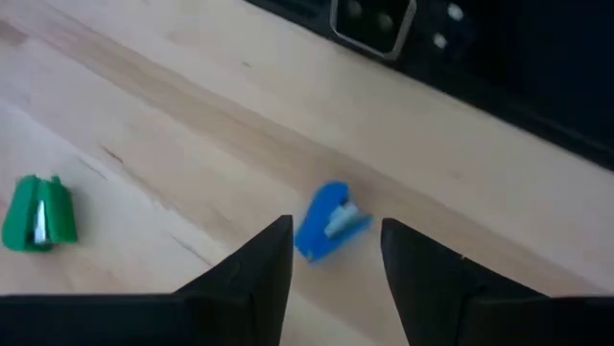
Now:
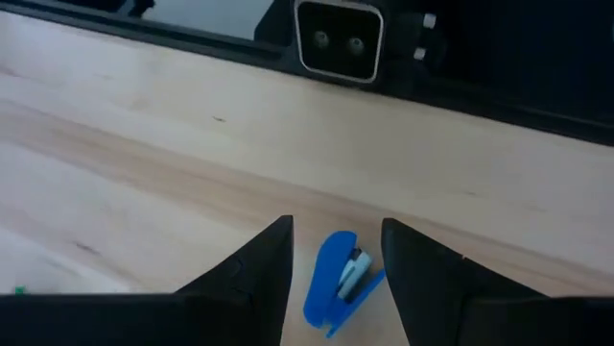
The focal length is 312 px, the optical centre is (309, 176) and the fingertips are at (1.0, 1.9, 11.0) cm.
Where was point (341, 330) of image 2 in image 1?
[322, 259]
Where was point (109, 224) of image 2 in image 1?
[135, 139]
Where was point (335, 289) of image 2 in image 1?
[323, 226]
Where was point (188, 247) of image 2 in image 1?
[202, 171]
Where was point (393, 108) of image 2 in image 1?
[407, 86]
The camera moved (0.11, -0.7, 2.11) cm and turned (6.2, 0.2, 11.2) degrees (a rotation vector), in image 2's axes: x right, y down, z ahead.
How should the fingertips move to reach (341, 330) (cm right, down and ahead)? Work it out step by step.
Match in image 1: (322, 259)
Lens distortion: small
With the camera's turn undone = (322, 259) rotated by (-6.2, -0.2, -11.2) degrees = (341, 292)
Disparity in y = 292 - 330 = -38 px
Pixels from centre = 292 - 176 = 116 px
Depth = (focal length * move down - pixels from centre * move ahead) / disparity = (312 * (-0.7) - 116 * 2.11) / (-38) = (-218.4 - 244.76) / (-38) = -463.16 / (-38) = 12.2 cm
Right of the camera = (x - centre x) * depth / focal length = (341 - 309) * 12.2 / 312 = 1.3 cm
Down from the camera = (y - centre y) * depth / focal length = (330 - 176) * 12.2 / 312 = 6.0 cm
Offset = (right, down, depth) - fingertips = (1.3, 6.0, 12.2) - (1.0, 1.9, 11.0) = (0.3, 4.1, 1.2) cm
Between the fingers? no
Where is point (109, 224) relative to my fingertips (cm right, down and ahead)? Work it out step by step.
Match in image 1: (135, 139)
Lens distortion: small
With the camera's turn undone = (135, 139) rotated by (-6.2, -0.2, -11.2) degrees = (133, 207)
Disparity in x = 133 - 109 = 24 px
Pixels from centre = 133 - 309 = -176 px
Depth = (focal length * move right - pixels from centre * move ahead) / disparity = (312 * 0.11 - (-176) * 2.11) / 24 = (34.32 - (-371.36)) / 24 = 405.68 / 24 = 16.9 cm
Right of the camera ~ -11.0 cm
Down from the camera ~ 2.6 cm
Offset = (right, down, depth) - fingertips = (-11.0, 2.6, 16.9) - (1.0, 1.9, 11.0) = (-12.0, 0.7, 5.9) cm
Between the fingers? no
